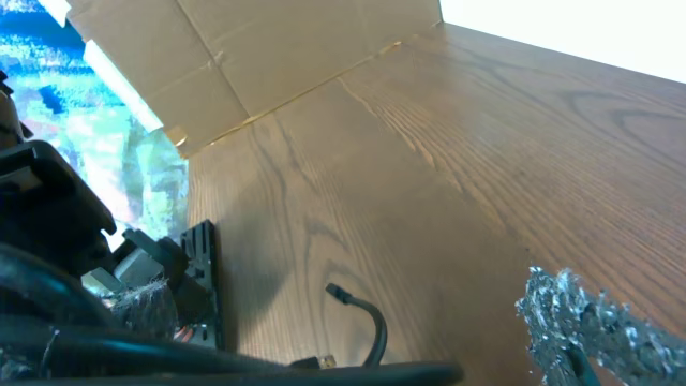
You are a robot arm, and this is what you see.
range offset point column 355, row 132 behind point column 561, row 208:
30.2 cm
point column 429, row 92 camera range:
72.9 cm
depth of point column 566, row 40:
63.5 cm
foreground pick, point column 337, row 355 vs point column 176, row 137:
point column 337, row 355
